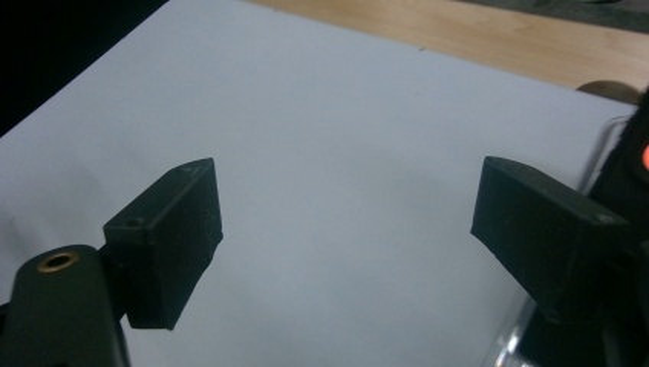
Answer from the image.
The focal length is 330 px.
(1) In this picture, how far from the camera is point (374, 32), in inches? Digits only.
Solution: 14.8
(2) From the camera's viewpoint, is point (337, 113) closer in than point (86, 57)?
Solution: yes
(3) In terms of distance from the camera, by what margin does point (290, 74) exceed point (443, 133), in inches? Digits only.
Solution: 3.3
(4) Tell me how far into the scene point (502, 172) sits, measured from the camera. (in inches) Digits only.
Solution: 3.6
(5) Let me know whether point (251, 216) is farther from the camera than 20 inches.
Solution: no
